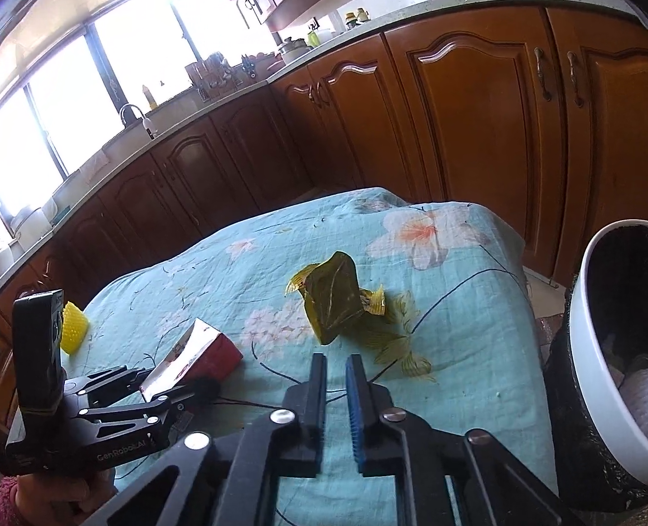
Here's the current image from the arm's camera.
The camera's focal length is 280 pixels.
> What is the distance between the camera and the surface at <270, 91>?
1.22m from the camera.
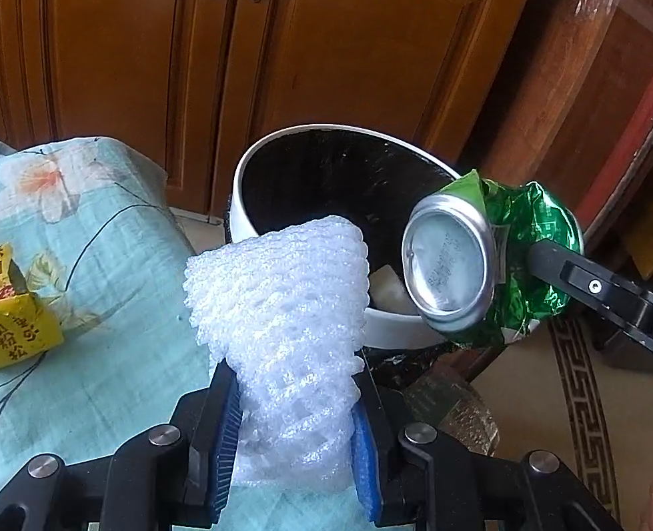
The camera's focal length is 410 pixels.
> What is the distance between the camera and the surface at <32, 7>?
0.58m from the camera.
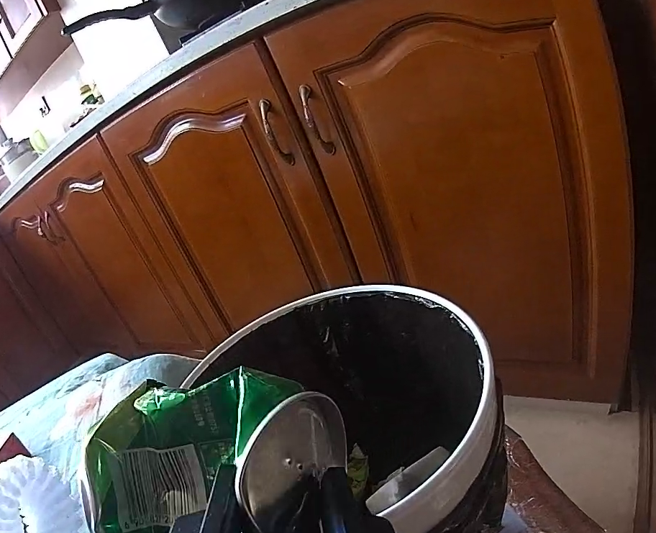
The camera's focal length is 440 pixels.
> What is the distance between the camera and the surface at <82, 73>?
1.39m from the camera.
